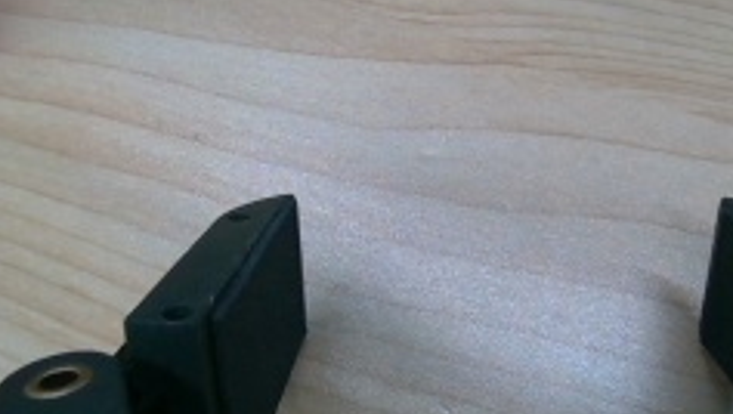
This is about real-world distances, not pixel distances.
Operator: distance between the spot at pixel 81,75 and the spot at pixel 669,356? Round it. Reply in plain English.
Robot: distance from the spot at pixel 81,75 to the spot at pixel 669,356 is roughly 0.12 m
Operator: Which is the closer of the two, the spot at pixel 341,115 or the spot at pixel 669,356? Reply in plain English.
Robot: For the spot at pixel 341,115 versus the spot at pixel 669,356, closer to the camera is the spot at pixel 669,356.
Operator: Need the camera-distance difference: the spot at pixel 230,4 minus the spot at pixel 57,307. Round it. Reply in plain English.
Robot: Relative to the camera, the spot at pixel 230,4 is deeper than the spot at pixel 57,307 by 0.03 m.
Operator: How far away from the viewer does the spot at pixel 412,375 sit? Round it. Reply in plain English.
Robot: The camera's distance to the spot at pixel 412,375 comes out to 0.10 m.
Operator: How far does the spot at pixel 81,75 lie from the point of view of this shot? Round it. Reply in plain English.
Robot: Measured from the camera, the spot at pixel 81,75 is 0.14 m away.
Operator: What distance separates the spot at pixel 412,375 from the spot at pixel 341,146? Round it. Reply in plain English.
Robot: The distance separating the spot at pixel 412,375 and the spot at pixel 341,146 is roughly 0.04 m.
